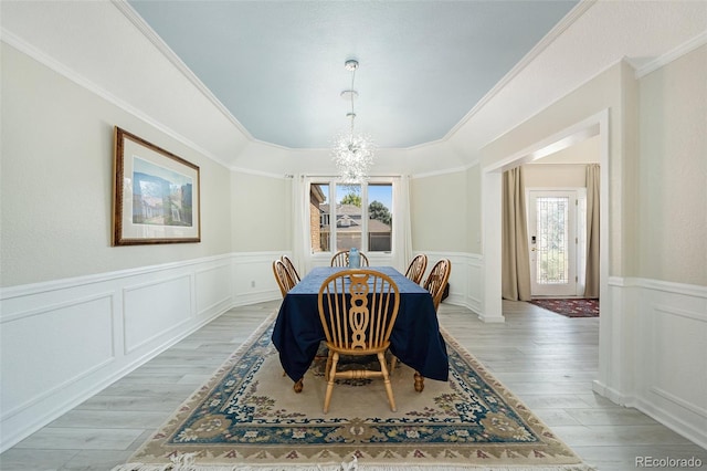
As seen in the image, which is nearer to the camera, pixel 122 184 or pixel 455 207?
pixel 122 184

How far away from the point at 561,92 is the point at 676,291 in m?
1.77

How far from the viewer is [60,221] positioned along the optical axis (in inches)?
78.4

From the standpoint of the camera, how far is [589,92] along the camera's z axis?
90.4 inches

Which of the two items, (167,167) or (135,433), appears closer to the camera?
(135,433)

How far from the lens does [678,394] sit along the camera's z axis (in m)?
1.79

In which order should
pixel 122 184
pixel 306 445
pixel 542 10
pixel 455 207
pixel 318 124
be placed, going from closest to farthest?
pixel 306 445 → pixel 542 10 → pixel 122 184 → pixel 318 124 → pixel 455 207

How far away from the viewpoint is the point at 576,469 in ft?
4.74

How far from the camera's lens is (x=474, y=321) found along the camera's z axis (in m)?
3.99

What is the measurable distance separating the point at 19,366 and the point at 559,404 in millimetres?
3421

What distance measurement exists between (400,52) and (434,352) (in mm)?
2313

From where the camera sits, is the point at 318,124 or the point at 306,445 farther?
the point at 318,124

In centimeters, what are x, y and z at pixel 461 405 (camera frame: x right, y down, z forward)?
(73, 115, 199)

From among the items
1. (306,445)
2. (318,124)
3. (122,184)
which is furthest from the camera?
(318,124)

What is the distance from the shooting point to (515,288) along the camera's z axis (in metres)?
5.25

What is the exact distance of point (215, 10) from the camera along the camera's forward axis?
6.32 feet

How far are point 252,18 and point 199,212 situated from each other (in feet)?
8.20

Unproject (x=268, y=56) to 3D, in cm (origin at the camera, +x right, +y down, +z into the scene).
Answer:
(-70, -148, 244)

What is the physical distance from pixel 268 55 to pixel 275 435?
274 centimetres

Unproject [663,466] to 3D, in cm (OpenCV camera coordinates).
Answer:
(156, 116, 148)

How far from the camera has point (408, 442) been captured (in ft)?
5.30

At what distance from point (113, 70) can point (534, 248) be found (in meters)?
6.35

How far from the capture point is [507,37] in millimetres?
2227
